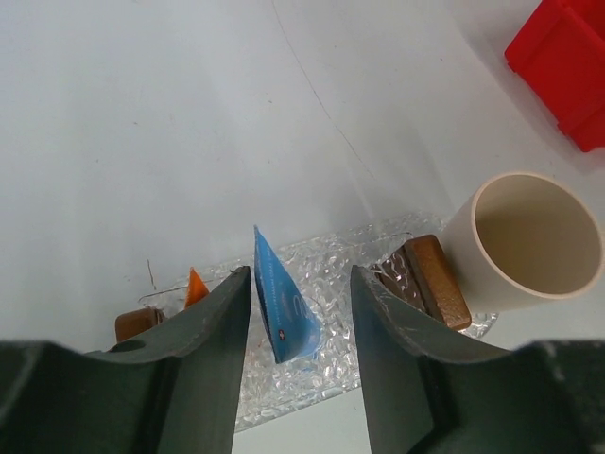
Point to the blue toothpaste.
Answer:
[282,307]

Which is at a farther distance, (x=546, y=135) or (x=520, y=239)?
(x=546, y=135)

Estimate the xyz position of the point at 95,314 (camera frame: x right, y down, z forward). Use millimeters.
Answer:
(-153, 62, 266)

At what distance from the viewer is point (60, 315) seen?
264 mm

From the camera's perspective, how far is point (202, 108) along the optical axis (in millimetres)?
349

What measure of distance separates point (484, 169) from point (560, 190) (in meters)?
0.14

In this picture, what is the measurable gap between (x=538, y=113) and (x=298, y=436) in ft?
1.29

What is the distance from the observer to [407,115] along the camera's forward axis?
37.1cm

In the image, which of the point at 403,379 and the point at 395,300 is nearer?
the point at 403,379

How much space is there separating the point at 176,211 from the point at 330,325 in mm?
155

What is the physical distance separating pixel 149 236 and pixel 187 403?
0.811 feet

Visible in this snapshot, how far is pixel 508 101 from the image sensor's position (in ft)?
1.29

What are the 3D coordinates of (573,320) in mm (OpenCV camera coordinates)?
(222, 75, 303)

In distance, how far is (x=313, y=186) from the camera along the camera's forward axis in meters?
0.33

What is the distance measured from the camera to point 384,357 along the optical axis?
91 mm

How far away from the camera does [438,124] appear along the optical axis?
371mm

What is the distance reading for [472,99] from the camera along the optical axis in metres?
0.39

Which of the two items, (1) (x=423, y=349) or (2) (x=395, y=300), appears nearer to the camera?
(1) (x=423, y=349)
